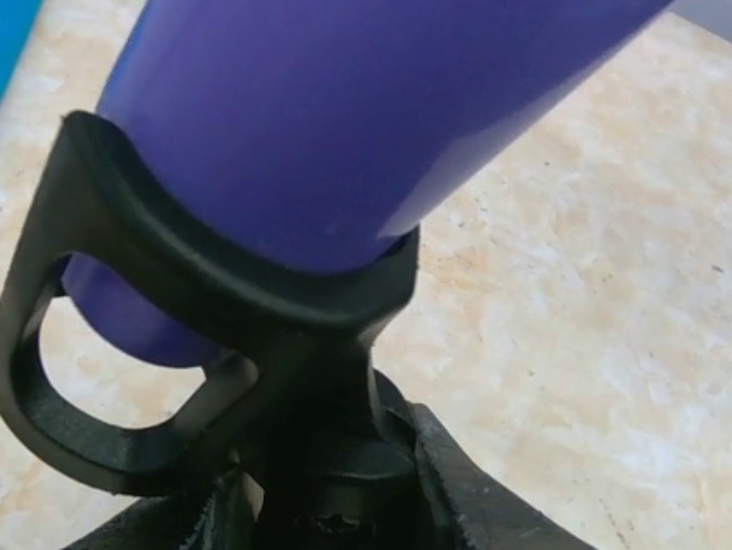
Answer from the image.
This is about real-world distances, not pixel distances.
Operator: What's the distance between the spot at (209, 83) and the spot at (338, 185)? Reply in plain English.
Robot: The direct distance between the spot at (209, 83) and the spot at (338, 185) works out to 0.6 inches.
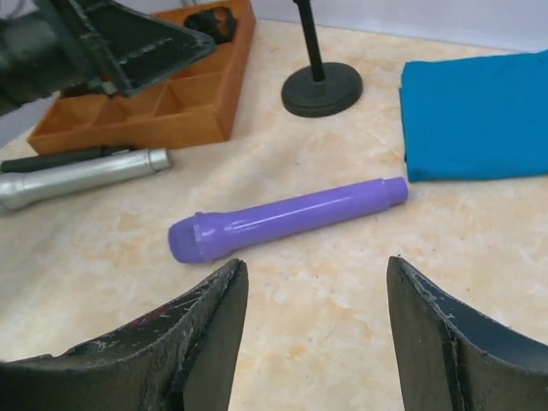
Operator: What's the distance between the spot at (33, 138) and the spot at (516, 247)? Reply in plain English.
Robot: The direct distance between the spot at (33, 138) and the spot at (516, 247) works out to 23.1 inches.
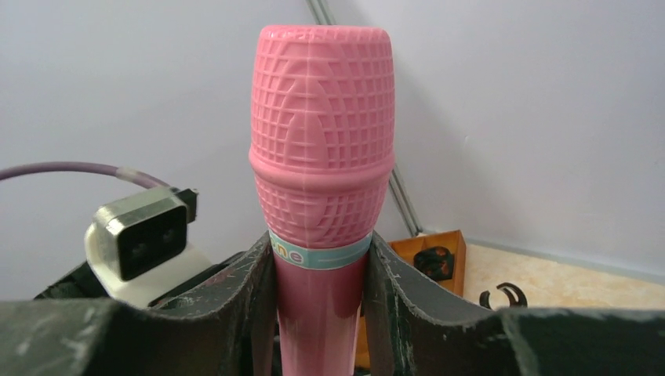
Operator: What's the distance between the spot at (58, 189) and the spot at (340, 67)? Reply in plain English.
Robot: The direct distance between the spot at (58, 189) and the spot at (340, 67) works out to 26.8 inches.
